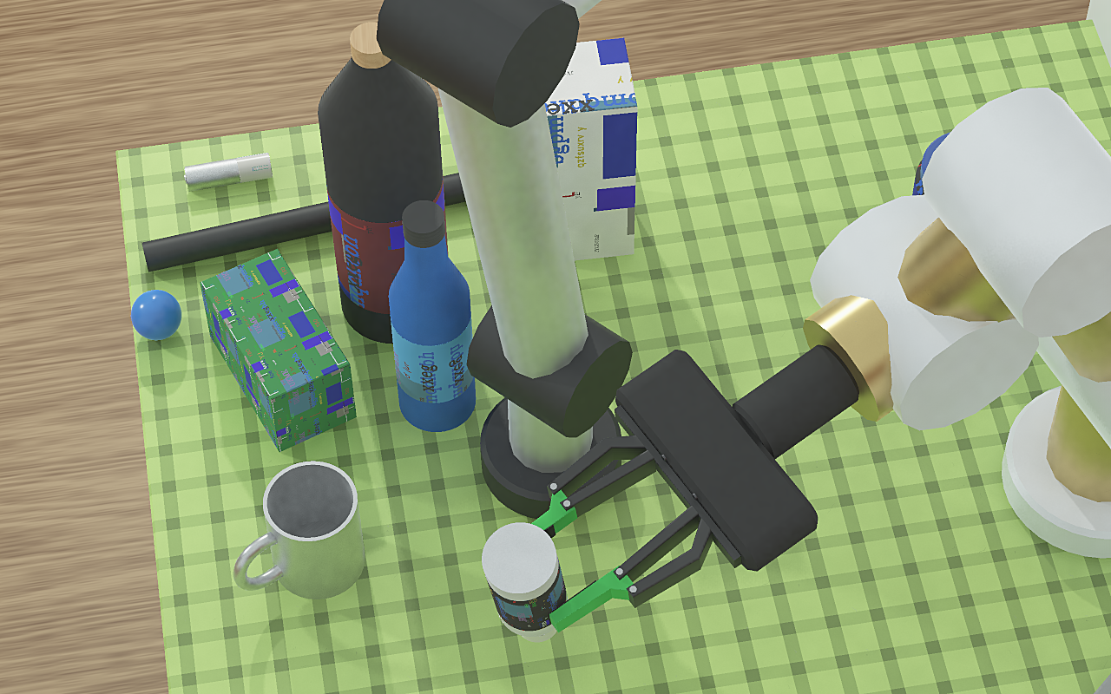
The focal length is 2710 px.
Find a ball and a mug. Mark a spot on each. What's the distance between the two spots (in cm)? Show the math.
Ball: at (156, 315), depth ≈ 211.4 cm
Mug: at (308, 533), depth ≈ 203.4 cm
Gap in the image plane ≈ 20.8 cm
Depth gap = 211.4 − 203.4 = 8.0 cm
Total distance = √(gap in the image plane² + depth gap²) = √(20.8² + 8.0²) = 22.3 cm
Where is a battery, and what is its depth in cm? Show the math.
Pixel: (228, 172)
Edge pixels: (185, 179), (270, 165)
Span in the image = √((270 − 185)² + (179 − 165)²) = 86 px
Real span ≈ 7.0 cm
Distance from the camera = focal length × real span / span in the image = 2710 × 7.0 / 86 = 220.6 cm
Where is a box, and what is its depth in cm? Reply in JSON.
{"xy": [596, 148], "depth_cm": 207.3}
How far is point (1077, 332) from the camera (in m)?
1.788
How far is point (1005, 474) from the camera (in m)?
2.042
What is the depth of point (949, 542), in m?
2.029
